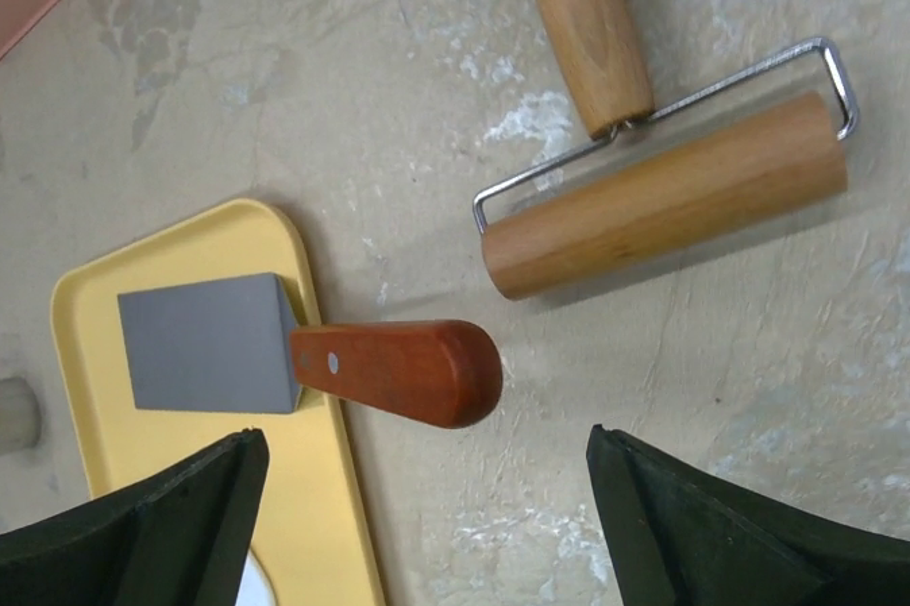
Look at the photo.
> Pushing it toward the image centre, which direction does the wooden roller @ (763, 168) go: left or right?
left
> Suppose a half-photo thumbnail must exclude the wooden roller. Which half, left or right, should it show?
left
